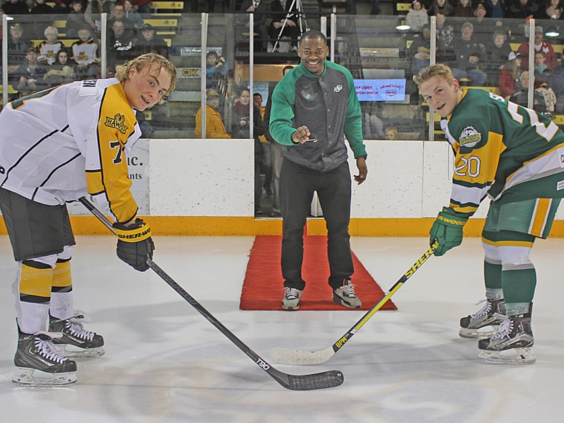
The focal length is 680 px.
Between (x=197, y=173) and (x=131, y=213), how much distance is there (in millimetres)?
3899

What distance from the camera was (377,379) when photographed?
229cm

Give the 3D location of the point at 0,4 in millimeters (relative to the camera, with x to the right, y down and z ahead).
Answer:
(-3019, -2220, 7324)

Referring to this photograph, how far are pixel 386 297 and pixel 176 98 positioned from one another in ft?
13.4

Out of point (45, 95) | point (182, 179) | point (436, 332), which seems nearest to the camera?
point (45, 95)

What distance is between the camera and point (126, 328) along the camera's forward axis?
2.95 meters

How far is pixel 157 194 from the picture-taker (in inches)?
235

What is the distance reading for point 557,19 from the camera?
22.1 feet

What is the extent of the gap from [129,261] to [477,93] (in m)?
1.36

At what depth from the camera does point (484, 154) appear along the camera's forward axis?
237cm

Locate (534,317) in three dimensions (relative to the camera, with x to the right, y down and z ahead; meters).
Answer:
(1.17, 0.49, 3.18)

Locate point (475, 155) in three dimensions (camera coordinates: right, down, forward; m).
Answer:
(0.67, -0.19, 2.37)

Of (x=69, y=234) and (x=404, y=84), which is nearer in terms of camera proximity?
(x=69, y=234)

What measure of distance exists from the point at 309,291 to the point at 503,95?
3.47m

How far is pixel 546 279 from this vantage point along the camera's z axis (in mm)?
4156

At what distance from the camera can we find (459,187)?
2.44 metres

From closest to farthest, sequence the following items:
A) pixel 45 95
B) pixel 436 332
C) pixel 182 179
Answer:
pixel 45 95 < pixel 436 332 < pixel 182 179

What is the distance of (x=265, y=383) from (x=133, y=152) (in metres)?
4.10

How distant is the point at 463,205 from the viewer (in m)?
2.42

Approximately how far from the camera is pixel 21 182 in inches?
84.8

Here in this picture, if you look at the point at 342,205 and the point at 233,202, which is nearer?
the point at 342,205

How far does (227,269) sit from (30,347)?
2.26m

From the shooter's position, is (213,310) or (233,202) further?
(233,202)
